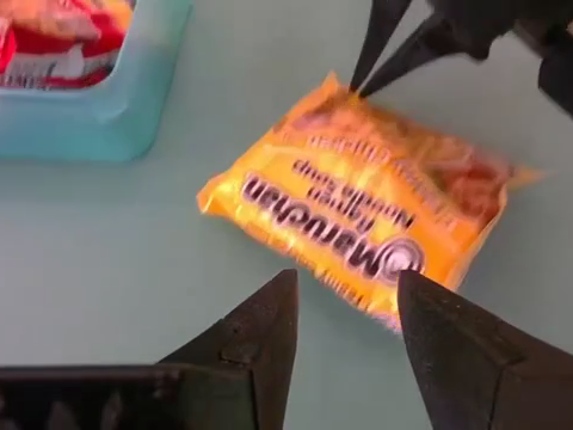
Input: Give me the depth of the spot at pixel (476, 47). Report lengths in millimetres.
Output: 170
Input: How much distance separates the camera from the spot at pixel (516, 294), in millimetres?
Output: 198
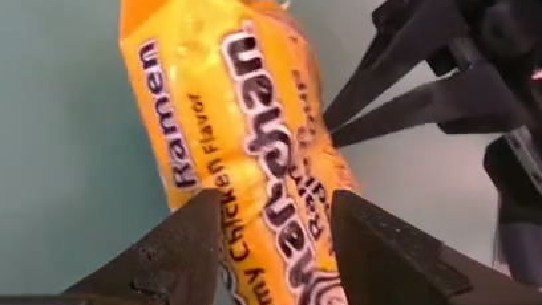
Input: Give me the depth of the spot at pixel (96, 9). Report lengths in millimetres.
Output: 132
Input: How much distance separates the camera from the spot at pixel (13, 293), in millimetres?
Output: 105
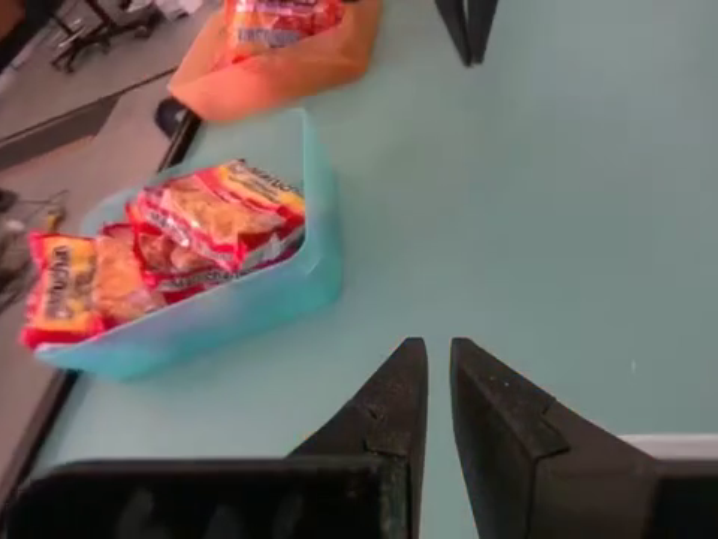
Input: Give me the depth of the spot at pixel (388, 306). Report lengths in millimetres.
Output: 360
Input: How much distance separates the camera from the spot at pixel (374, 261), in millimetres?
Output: 392
